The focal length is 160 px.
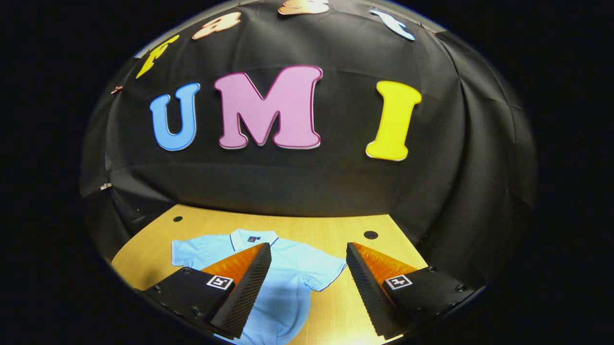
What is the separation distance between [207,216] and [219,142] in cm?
40.9

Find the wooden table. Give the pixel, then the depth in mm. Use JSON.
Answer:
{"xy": [327, 230], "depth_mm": 548}

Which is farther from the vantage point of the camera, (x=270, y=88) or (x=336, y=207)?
(x=336, y=207)

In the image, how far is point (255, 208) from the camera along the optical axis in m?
0.617

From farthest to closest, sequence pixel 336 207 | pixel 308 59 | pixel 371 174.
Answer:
pixel 336 207 → pixel 371 174 → pixel 308 59

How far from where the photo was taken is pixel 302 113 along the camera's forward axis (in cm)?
43.4

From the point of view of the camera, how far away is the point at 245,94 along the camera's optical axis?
1.322 ft

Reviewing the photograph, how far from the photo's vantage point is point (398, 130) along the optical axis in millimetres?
447

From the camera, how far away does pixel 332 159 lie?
0.504 meters

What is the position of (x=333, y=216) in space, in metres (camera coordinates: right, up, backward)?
(0.113, -0.215, -0.635)

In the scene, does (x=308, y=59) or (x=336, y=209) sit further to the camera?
(x=336, y=209)

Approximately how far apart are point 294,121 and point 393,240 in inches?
22.63

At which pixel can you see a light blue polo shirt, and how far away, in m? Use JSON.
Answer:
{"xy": [288, 279], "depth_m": 0.306}

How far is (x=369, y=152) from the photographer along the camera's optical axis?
0.488m

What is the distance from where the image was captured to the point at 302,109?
42.9cm

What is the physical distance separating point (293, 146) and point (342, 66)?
33.9cm

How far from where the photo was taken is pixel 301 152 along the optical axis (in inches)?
19.31

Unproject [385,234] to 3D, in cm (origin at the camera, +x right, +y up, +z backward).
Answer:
(30.0, -26.7, -49.5)

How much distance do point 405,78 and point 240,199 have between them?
82.9 cm
